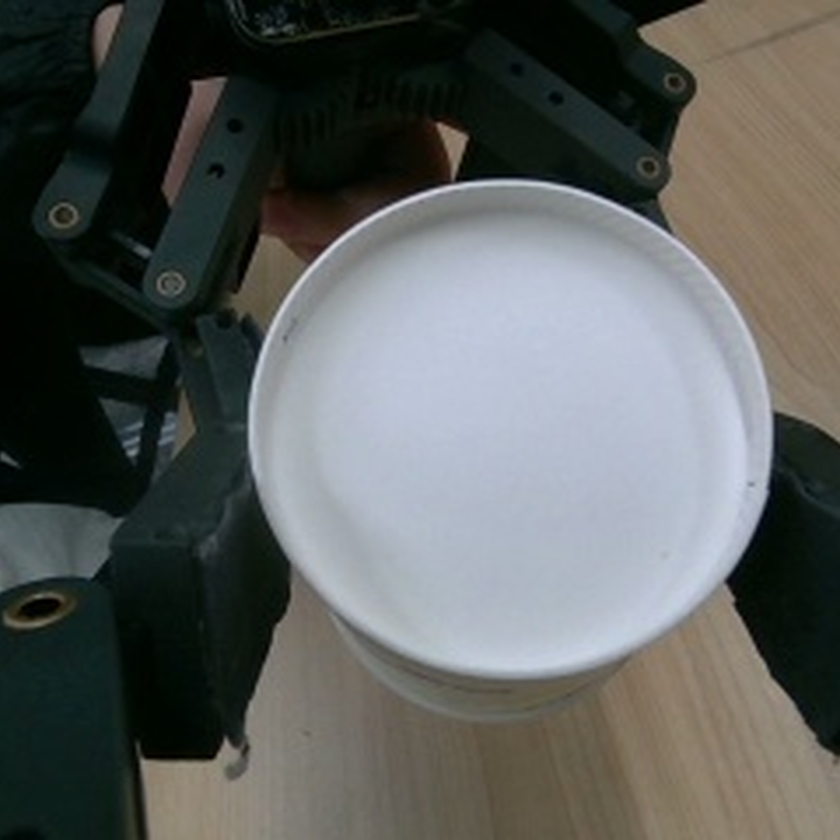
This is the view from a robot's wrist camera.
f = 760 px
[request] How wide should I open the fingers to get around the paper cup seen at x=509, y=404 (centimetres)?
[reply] About 5.5 cm.
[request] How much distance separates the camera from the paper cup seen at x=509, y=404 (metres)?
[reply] About 0.084 m.
